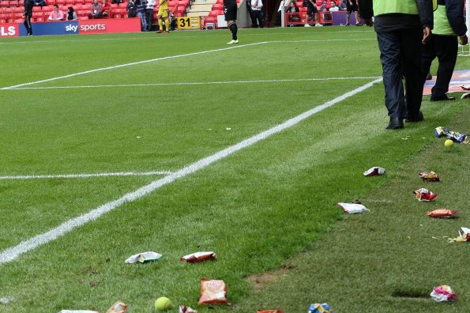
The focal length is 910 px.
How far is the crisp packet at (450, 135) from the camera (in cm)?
845.3
